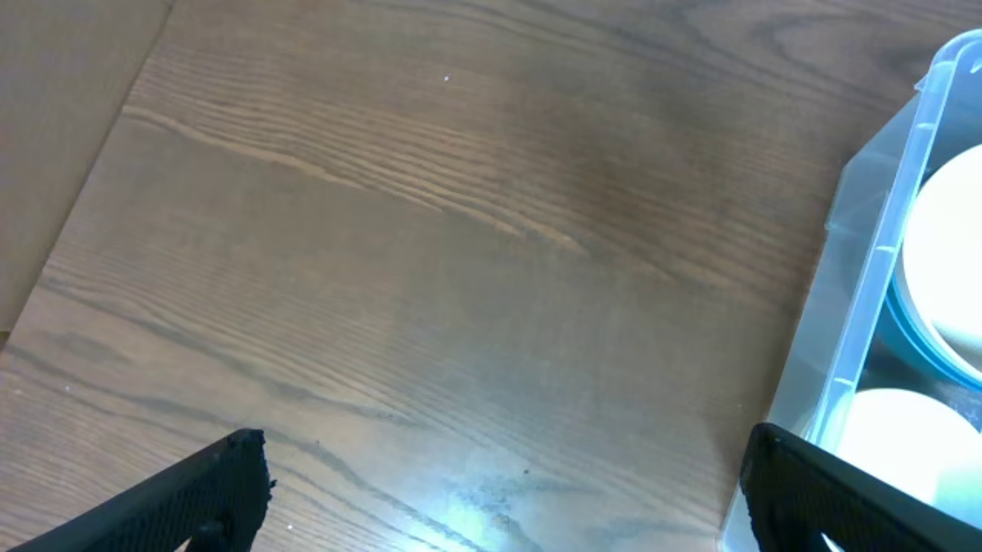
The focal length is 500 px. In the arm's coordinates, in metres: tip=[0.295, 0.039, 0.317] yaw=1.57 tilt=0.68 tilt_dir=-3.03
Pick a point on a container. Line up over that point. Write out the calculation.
Container: pixel (847, 359)
Where the gripper would land: (529, 403)
Gap right in the picture ≈ 0.175 m
Gap up in the picture ≈ 0.028 m
Picture right, in the arm's axes = (cos(yaw), sin(yaw)) = (cos(1.57), sin(1.57)) = (0.001, 1.000)
Picture up, in the arm's axes = (-sin(yaw), cos(yaw)) = (-1.000, 0.001)
Move = gap right * picture right + gap up * picture up = 0.175 * (0.001, 1.000) + 0.028 * (-1.000, 0.001) = (-0.028, 0.175) m
Target = tip + move = (0.295, 0.039) + (-0.028, 0.175) = (0.267, 0.214) m
Distance to move = sqrt((-0.028)^2 + 0.175^2) = 0.177 m
Lined up before the move (within 0.02 m)? 0.177 >= 0.02, so no
